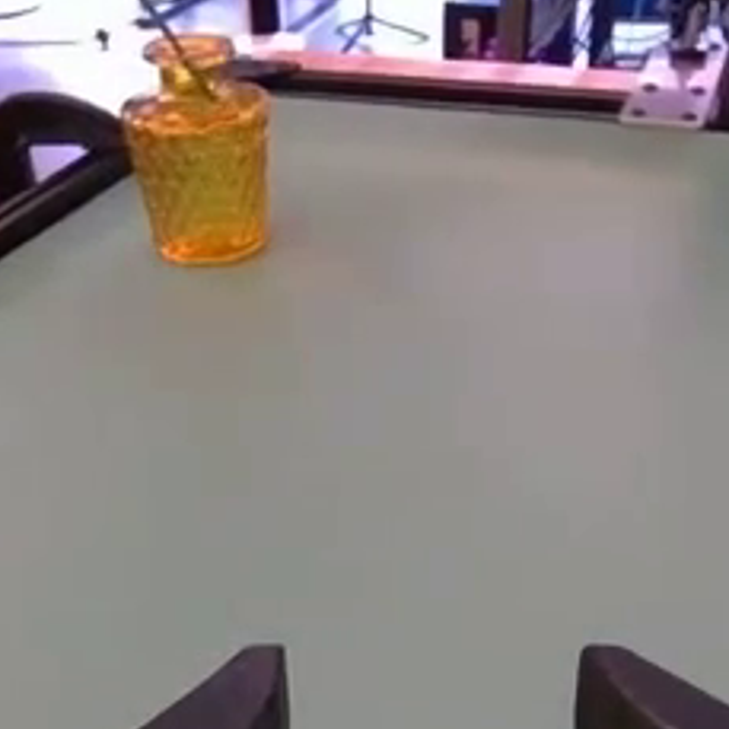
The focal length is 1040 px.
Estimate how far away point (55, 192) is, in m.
0.582
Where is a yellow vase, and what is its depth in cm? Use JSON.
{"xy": [195, 125], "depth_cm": 48.5}
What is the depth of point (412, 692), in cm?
29.3
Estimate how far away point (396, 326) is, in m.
0.465
